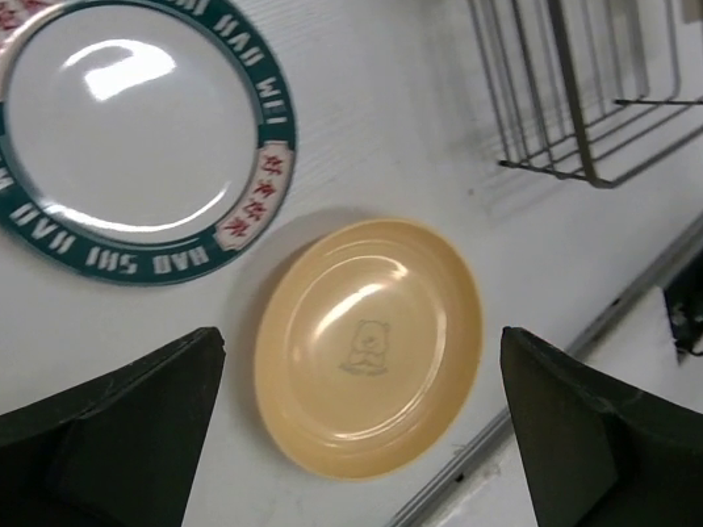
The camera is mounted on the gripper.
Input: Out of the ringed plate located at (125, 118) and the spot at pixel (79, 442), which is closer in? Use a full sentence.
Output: Of the ringed plate located at (125, 118) and the spot at pixel (79, 442), the shallower in depth is the spot at pixel (79, 442).
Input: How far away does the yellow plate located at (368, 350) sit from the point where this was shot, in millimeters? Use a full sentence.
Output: The distance between the lens and the yellow plate located at (368, 350) is 399mm.
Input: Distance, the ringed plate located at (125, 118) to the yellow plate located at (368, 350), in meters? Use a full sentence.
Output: The ringed plate located at (125, 118) and the yellow plate located at (368, 350) sit about 0.228m from each other.
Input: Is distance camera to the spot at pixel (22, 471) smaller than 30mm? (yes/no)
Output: no
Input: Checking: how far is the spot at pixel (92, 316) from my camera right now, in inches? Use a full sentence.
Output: From where the picture was taken, the spot at pixel (92, 316) is about 12.0in away.
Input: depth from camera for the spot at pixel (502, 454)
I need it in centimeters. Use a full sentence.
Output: The spot at pixel (502, 454) lies at roughly 49.2cm from the camera.
